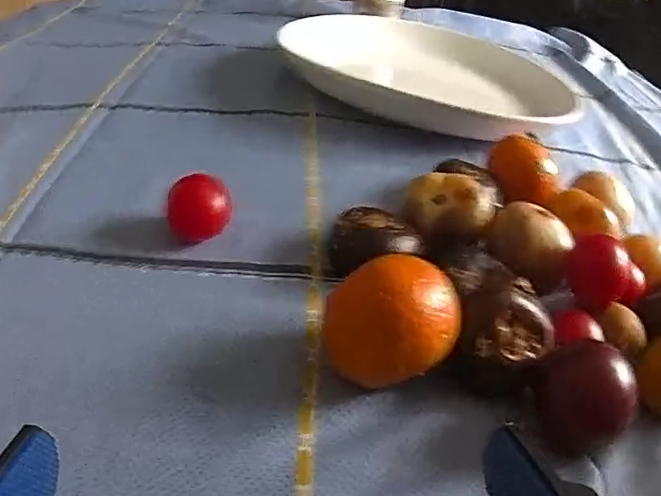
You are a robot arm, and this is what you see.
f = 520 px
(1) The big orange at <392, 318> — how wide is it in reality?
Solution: around 4.7cm
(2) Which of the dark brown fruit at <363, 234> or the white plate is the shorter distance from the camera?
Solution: the dark brown fruit
